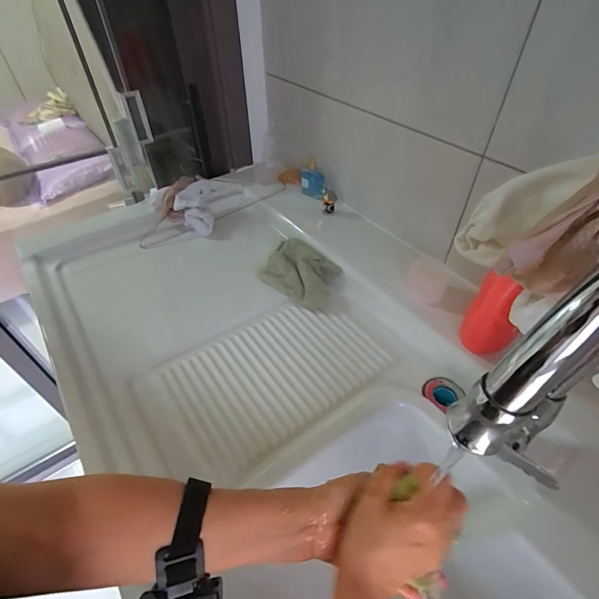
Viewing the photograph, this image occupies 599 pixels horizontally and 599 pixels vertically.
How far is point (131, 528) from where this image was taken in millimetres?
273

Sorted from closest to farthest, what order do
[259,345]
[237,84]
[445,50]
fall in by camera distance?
[259,345]
[237,84]
[445,50]

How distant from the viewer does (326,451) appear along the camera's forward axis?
0.466 meters

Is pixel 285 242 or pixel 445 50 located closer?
pixel 285 242

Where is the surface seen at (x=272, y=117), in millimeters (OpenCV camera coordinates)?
(-66, -448, 876)

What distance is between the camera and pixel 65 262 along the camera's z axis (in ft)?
2.420

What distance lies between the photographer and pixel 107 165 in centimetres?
165.2

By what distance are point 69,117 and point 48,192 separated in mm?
664

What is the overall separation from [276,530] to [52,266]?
25.79 inches

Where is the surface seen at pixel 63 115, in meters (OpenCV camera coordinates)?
(-1.377, -1.075, 2.081)

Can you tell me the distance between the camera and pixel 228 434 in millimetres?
486

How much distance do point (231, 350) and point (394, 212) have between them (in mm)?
512

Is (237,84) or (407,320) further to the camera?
(237,84)

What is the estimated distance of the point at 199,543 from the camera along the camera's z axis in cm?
28.6

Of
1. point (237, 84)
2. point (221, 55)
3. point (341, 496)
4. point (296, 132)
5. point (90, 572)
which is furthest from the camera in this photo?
point (237, 84)

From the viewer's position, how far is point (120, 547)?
267 mm

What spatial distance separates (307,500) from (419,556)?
0.328 feet

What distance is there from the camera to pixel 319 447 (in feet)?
1.541

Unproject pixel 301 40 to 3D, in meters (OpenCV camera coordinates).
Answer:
(0.007, -0.745, 1.022)

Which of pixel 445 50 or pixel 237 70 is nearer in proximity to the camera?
pixel 237 70

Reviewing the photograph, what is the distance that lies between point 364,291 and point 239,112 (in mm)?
887

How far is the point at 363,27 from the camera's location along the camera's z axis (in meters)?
1.032

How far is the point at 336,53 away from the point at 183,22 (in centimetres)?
46.9
